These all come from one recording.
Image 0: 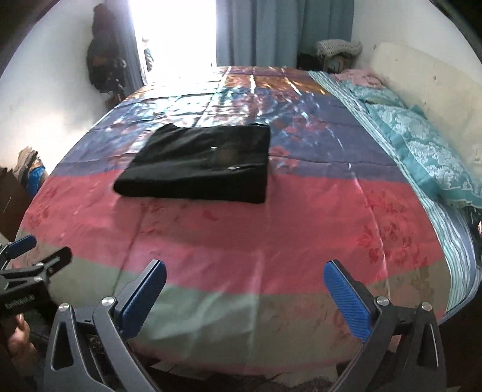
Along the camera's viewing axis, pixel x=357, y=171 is thirty-five centimetres out.
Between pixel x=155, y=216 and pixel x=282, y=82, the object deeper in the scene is pixel x=282, y=82.
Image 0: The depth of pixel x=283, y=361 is fifteen centimetres.
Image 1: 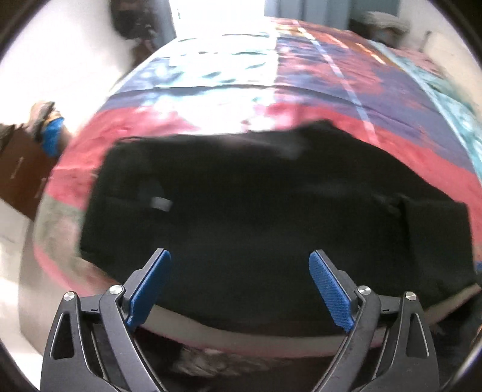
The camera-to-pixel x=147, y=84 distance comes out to thirty-eight centimetres.
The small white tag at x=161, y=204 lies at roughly nineteen centimetres from the camera.
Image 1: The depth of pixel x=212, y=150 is twenty-two centimetres.
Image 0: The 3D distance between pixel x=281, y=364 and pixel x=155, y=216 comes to twenty-seven centimetres.
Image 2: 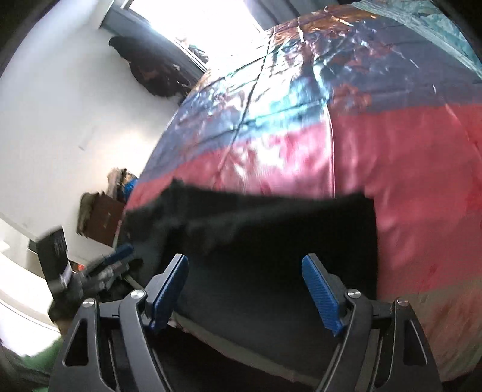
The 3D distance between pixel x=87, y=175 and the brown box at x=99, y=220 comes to sixty-one centimetres.
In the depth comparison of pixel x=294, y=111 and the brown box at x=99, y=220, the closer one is pixel x=294, y=111.
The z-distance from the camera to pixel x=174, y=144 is fifty-seven centimetres.
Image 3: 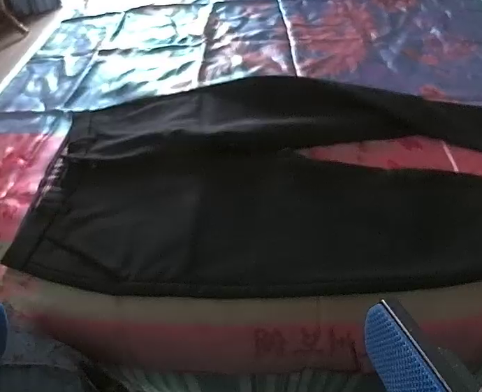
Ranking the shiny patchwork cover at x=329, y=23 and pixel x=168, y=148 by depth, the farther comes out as the shiny patchwork cover at x=329, y=23.
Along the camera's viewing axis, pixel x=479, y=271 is forty-two centimetres out.
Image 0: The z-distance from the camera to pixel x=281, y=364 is fifteen centimetres.
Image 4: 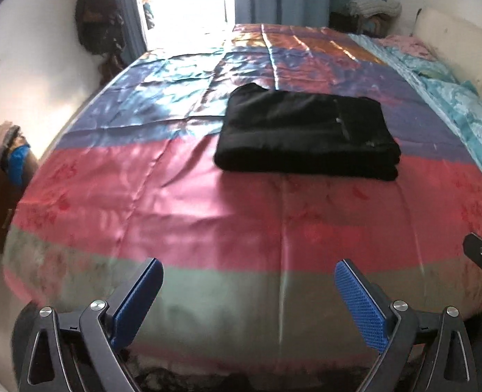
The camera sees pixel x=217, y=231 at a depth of twenty-six centimetres.
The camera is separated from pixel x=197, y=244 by twenty-five centimetres.
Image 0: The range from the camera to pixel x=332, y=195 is thirty centimetres.
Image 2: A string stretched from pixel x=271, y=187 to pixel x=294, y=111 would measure fifteen centimetres.
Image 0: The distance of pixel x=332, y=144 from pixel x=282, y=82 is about sixty centimetres.
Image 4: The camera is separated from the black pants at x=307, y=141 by thirty-two centimetres.
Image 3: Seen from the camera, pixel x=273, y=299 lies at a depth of forty-two centimetres.
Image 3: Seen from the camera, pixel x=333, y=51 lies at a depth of eighty-one centimetres.
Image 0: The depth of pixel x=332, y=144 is forty-two centimetres.
